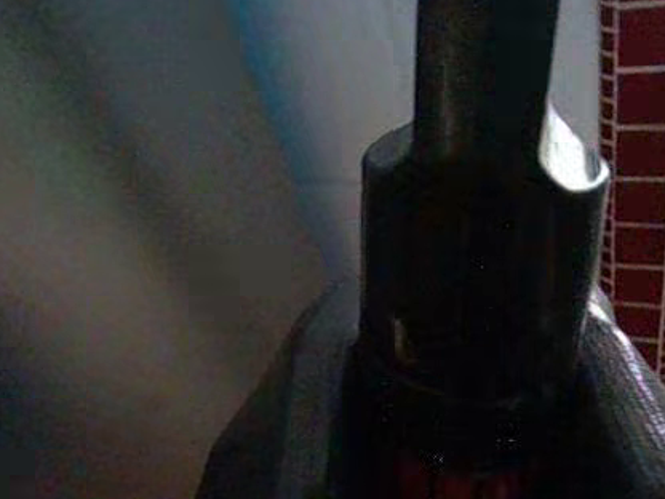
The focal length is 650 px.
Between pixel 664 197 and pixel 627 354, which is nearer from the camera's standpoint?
pixel 627 354

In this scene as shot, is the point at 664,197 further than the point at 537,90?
Yes

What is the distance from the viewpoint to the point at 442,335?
61mm

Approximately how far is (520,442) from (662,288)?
601mm

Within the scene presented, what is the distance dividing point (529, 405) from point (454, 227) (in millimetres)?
21

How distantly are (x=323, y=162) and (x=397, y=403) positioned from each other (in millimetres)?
639

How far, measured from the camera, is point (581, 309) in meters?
0.061

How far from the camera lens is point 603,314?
0.073 metres

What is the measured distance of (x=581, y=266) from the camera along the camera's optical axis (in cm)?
5.8

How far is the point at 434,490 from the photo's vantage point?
6.8cm

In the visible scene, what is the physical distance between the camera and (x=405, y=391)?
65 millimetres

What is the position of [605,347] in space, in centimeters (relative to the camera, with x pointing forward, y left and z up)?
(6.8, -3.0, -1.1)

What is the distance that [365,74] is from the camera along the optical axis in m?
0.605

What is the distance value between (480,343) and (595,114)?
20.38 inches

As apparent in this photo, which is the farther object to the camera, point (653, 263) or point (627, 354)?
point (653, 263)

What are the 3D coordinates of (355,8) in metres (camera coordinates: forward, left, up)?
(0.567, -0.021, 0.207)

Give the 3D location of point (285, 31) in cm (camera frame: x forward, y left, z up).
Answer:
(61.6, 4.2, 20.1)

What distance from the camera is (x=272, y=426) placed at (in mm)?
62

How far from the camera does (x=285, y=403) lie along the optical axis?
2.52 inches
